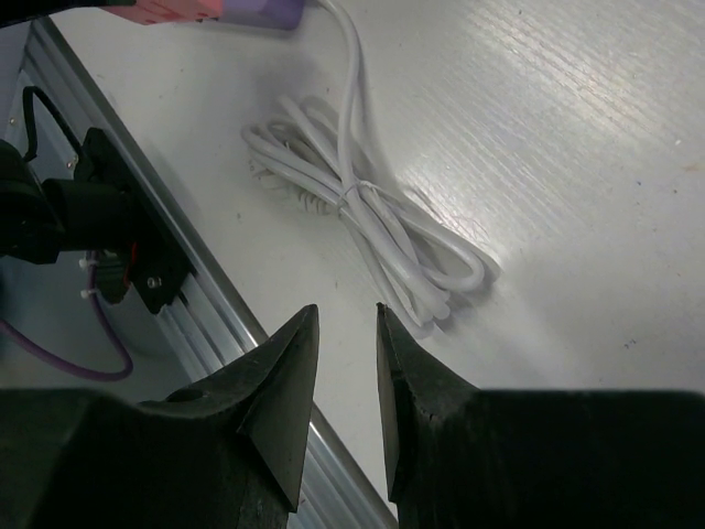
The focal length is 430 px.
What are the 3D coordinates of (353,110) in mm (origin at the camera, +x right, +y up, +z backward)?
(-5, 95, -270)

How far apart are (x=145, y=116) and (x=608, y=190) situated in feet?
1.260

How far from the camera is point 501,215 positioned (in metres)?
0.224

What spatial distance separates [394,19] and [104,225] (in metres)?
0.293

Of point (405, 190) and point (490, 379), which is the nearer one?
point (490, 379)

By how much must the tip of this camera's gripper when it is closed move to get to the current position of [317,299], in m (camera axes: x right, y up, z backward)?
(-0.024, -0.007, -0.148)

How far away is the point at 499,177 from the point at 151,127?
1.058 ft

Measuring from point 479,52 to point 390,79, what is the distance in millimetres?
54

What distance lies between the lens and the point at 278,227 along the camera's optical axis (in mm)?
313

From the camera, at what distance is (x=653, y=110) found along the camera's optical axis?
18.4 centimetres

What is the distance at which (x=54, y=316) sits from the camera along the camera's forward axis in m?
0.535

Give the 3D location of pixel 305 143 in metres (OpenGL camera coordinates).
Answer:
(-0.035, 0.075, -0.275)

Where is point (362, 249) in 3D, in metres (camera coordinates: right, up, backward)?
(0.001, 0.007, -0.248)

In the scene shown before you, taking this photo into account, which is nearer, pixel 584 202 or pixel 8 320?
pixel 584 202

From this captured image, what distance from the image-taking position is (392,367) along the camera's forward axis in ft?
0.301

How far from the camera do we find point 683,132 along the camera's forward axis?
179 mm

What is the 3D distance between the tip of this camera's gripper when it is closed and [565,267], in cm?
12.1

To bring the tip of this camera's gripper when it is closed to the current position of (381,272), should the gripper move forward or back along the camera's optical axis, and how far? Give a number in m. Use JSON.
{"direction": "forward", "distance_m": 0.102}

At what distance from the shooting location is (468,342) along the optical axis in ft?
0.782

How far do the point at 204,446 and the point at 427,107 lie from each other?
0.227 meters

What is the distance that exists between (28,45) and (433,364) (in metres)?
0.657

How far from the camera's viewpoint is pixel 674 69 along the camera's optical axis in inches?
7.04

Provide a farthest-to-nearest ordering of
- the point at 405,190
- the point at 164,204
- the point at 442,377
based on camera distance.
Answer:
1. the point at 164,204
2. the point at 405,190
3. the point at 442,377

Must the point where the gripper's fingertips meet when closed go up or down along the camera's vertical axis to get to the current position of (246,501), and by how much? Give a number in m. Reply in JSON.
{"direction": "down", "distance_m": 0.021}

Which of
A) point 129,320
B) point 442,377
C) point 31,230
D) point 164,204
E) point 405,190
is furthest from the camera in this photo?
point 129,320

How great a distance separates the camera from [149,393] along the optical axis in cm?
42.3

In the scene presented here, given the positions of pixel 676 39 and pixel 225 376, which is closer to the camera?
pixel 225 376
